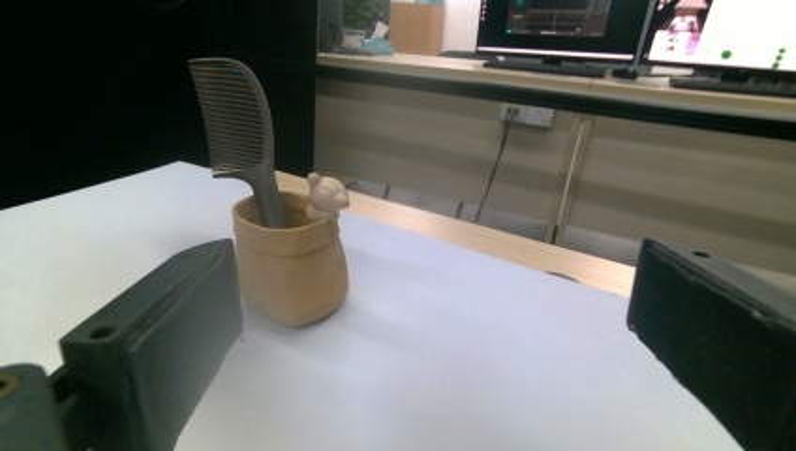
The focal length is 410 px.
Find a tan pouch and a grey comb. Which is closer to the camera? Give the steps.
Tan pouch: at (291, 258), depth ≈ 27.1 cm
Grey comb: at (235, 113), depth ≈ 32.0 cm
Comparison: 27.1 < 32.0
Closer to the camera: tan pouch
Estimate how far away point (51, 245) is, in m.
0.381
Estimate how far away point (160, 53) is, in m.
0.911
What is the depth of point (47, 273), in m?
0.340
